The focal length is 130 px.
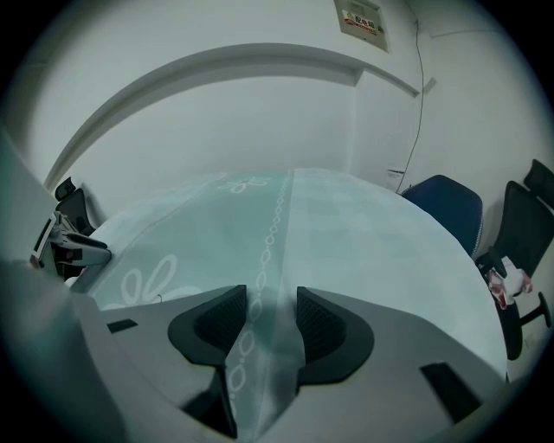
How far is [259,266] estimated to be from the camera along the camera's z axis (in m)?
0.133

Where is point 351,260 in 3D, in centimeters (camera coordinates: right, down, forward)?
(8.3, 4.4, 12.8)

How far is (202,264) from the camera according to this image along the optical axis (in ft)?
0.448

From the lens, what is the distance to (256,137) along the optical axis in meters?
0.774

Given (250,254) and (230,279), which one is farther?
(250,254)

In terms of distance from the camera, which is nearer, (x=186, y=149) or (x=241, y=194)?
(x=241, y=194)

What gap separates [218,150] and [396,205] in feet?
3.155

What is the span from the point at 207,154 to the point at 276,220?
2.864 feet

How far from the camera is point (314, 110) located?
71.1cm

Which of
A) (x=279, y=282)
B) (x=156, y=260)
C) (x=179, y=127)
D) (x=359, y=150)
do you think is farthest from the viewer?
(x=359, y=150)

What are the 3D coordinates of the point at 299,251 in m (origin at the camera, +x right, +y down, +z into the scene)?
(0.028, 0.035, 0.147)

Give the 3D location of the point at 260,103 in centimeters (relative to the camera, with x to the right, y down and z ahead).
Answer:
(-9.9, -74.3, 65.7)

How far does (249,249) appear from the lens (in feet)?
0.505

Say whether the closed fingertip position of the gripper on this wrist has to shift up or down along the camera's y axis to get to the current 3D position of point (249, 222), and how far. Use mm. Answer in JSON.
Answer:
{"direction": "up", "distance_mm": 50}

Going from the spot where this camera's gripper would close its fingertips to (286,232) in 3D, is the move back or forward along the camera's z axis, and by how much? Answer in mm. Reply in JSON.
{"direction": "forward", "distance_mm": 70}

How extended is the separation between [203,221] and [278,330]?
0.201 m

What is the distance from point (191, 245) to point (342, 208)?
0.821ft

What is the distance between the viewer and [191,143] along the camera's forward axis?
71.8cm

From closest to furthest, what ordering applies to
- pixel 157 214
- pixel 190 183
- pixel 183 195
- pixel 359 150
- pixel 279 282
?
pixel 279 282
pixel 157 214
pixel 183 195
pixel 190 183
pixel 359 150

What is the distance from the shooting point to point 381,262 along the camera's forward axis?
0.120 m

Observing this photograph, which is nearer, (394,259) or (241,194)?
(394,259)

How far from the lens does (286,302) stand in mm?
101

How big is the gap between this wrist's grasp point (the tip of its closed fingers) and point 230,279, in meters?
0.042

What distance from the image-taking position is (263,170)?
35.39 inches

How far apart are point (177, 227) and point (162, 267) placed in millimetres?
95

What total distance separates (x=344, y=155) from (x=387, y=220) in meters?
0.964

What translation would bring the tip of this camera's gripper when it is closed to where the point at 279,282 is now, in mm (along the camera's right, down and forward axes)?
(10, 5, 10)
